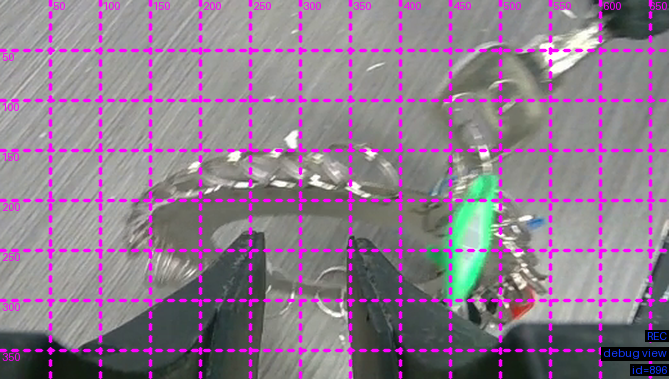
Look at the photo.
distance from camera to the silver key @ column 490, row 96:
0.110 m
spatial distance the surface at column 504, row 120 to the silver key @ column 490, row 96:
0.007 m
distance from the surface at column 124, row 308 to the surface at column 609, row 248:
0.241 m
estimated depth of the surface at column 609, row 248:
0.287 m
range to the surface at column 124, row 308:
0.259 m
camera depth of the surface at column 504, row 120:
0.113 m
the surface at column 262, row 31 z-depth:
0.315 m
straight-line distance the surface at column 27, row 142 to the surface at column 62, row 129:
0.019 m
